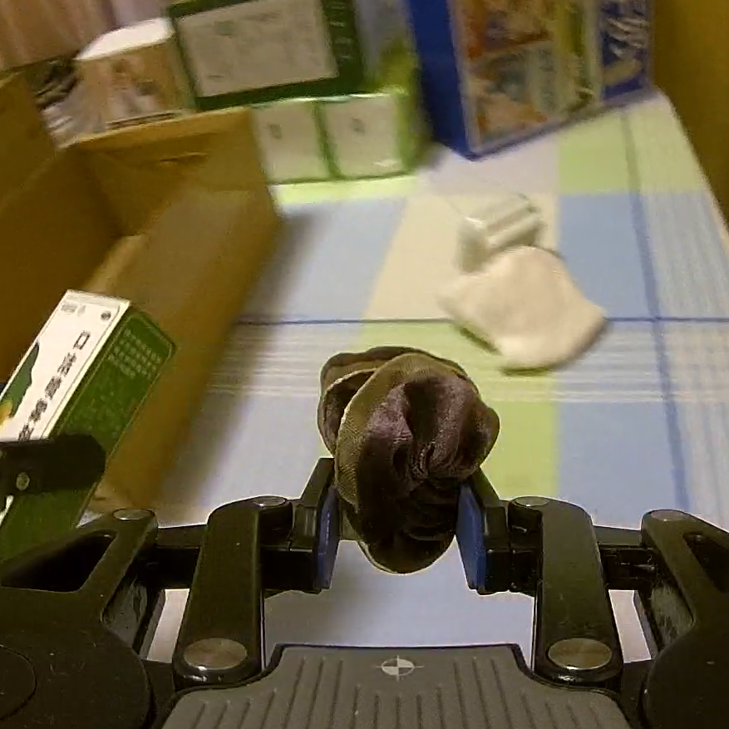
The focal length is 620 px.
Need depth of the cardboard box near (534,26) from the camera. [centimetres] 57 cm.
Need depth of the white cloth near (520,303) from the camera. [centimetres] 41 cm.
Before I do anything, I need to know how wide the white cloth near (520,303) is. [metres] 0.08 m.
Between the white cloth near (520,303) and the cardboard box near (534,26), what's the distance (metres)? 0.34 m.
